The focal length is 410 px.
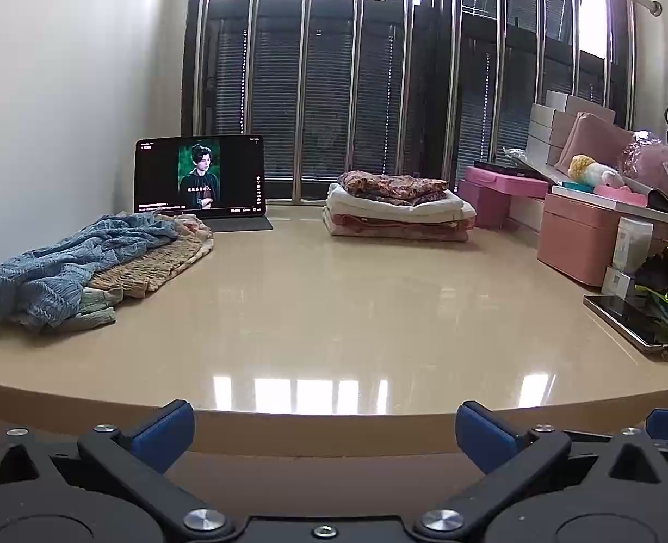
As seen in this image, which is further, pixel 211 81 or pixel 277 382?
pixel 211 81

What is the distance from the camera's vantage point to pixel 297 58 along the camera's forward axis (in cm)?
92.3

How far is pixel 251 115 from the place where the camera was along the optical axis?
37.65 inches

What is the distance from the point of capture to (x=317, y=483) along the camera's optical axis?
0.266 m

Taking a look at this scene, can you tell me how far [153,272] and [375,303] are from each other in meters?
0.276

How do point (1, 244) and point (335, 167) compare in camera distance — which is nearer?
point (1, 244)

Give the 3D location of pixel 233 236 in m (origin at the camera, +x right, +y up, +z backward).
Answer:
(-0.175, 0.063, -0.697)

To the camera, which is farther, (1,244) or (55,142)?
(55,142)

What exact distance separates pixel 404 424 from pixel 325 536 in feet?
0.764

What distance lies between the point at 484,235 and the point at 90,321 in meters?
0.761

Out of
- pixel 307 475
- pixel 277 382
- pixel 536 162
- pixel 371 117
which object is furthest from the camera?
pixel 371 117

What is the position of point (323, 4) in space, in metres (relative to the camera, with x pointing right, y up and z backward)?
(-0.022, 0.680, -0.866)

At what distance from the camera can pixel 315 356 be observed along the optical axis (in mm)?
341

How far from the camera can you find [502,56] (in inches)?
35.58

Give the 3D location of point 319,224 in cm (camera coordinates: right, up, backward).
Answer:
(-2.9, 9.5, -81.5)

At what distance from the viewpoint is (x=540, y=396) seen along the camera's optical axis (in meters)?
0.293

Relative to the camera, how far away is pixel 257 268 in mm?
546

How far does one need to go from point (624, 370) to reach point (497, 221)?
0.623 metres

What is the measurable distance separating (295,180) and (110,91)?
50.1cm

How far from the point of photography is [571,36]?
92.0 cm

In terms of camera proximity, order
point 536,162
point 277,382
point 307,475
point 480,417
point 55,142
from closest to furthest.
point 480,417 → point 307,475 → point 277,382 → point 55,142 → point 536,162

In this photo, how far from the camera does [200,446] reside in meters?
0.260

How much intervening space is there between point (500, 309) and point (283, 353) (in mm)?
271
